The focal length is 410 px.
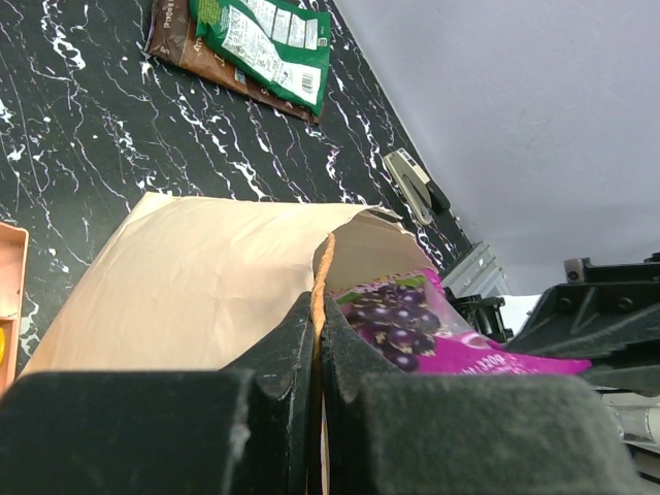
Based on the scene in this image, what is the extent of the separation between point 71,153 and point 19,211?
0.286 feet

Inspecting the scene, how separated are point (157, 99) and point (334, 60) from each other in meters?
0.37

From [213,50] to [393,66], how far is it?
0.41m

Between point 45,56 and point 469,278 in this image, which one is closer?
point 45,56

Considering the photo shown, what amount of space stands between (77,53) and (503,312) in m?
0.66

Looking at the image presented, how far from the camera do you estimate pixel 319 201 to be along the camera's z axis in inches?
25.20

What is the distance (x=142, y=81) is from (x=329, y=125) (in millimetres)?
305

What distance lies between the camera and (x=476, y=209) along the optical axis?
85.1 centimetres

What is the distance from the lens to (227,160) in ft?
1.85

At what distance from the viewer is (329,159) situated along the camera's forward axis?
679 millimetres

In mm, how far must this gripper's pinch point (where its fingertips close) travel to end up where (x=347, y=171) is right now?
570

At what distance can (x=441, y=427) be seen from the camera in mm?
30

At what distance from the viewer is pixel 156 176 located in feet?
1.64

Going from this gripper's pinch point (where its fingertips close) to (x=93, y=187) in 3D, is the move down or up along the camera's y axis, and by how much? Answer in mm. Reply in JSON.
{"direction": "up", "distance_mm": 90}

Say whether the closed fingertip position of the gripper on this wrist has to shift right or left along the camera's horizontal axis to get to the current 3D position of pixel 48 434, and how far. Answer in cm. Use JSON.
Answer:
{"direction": "left", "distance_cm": 1.9}

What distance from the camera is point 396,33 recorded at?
0.80m

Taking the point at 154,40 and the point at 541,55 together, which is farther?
the point at 541,55

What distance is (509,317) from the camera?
0.57 meters

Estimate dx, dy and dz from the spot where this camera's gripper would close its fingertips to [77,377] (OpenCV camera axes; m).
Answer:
(-0.019, -0.008, -0.116)

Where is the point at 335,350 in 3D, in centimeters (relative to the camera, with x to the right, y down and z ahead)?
(0.3, 2.2, 9.1)

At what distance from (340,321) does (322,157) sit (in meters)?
0.58

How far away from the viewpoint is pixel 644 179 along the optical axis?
0.63m

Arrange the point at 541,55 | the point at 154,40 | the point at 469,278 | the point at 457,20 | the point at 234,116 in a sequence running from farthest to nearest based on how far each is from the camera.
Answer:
the point at 469,278, the point at 457,20, the point at 541,55, the point at 234,116, the point at 154,40

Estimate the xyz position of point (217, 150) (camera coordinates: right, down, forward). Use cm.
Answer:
(-14.6, -13.9, 55.9)

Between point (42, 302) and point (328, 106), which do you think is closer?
point (42, 302)

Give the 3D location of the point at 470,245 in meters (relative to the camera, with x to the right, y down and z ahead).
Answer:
(0.316, -0.009, 0.859)

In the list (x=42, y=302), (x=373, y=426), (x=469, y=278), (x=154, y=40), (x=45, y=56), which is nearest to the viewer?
(x=373, y=426)
